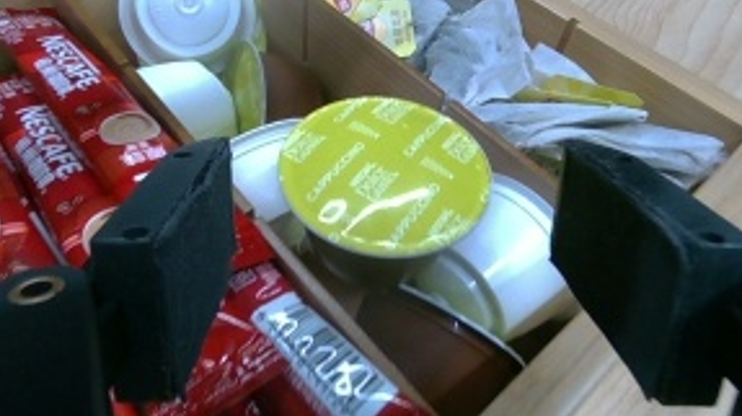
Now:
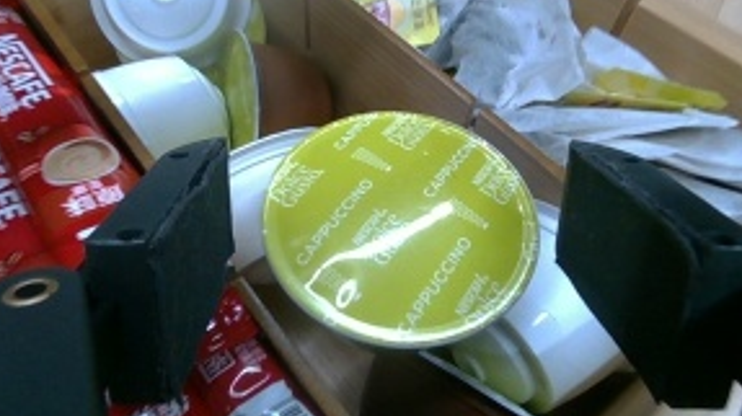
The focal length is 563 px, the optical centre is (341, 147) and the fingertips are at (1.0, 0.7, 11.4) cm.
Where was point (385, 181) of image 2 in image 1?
[374, 144]
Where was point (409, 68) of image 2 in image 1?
[392, 70]
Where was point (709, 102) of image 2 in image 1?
[630, 101]
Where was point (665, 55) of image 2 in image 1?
[597, 66]
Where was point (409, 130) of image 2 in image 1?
[393, 110]
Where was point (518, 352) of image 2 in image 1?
[478, 288]
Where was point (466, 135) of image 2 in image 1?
[437, 114]
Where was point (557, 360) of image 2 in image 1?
[508, 293]
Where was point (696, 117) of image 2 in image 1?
[617, 109]
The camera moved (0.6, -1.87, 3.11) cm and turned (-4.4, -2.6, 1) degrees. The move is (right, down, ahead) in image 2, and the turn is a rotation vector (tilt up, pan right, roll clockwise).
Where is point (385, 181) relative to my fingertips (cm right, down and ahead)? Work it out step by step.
In image 1: (374, 144)
Lens distortion: small
With the camera's turn undone = (374, 144) rotated by (4.4, 2.6, -1) degrees = (399, 100)
Parallax in y = 100 − 181 = -81 px
Pixels from centre = 100 − 147 = -47 px
Depth = (focal length × move down − pixels from centre × move ahead) / parallax = (563 × (-1.87) − (-47) × 3.11) / (-81) = (-1052.81 − (-146.17)) / (-81) = -906.64 / (-81) = 11.2 cm
Right of the camera = (x − centre x) × depth / focal length = (385 − 341) × 11.2 / 563 = 0.9 cm
Down from the camera = (y − centre y) × depth / focal length = (181 − 147) × 11.2 / 563 = 0.7 cm
Offset = (right, down, depth) − fingertips = (0.9, 0.7, 11.2) − (1.0, 0.7, 11.4) = (-0.1, 0.0, -0.2) cm
If I closed now, would that point be between the fingertips? yes
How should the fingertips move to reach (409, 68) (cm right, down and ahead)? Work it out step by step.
In image 1: (392, 70)
Lens distortion: small
With the camera's turn undone = (392, 70) rotated by (4.4, 2.6, -1) degrees = (417, 24)
Parallax in y = 24 − 68 = -44 px
Pixels from centre = 24 − 147 = -123 px
Depth = (focal length × move down − pixels from centre × move ahead) / parallax = (563 × (-1.87) − (-123) × 3.11) / (-44) = (-1052.81 − (-382.53)) / (-44) = -670.28 / (-44) = 15.2 cm
Right of the camera = (x − centre x) × depth / focal length = (409 − 341) × 15.2 / 563 = 1.8 cm
Down from the camera = (y − centre y) × depth / focal length = (68 − 147) × 15.2 / 563 = -2.1 cm
Offset = (right, down, depth) − fingertips = (1.8, -2.1, 15.2) − (1.0, 0.7, 11.4) = (0.8, -2.8, 3.8) cm
If I closed now, would that point be between the fingertips? no
